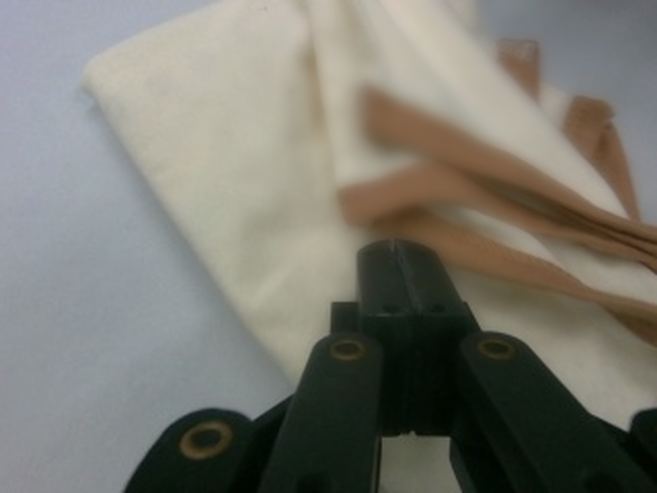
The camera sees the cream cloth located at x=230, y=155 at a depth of 110 millimetres.
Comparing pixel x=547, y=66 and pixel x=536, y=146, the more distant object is pixel x=547, y=66.
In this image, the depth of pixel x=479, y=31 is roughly 155 millimetres.
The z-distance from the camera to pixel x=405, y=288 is 85 millimetres.
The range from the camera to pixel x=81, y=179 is 137 millimetres.
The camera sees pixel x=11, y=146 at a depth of 140 millimetres.
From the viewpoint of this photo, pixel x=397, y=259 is 95 millimetres away.
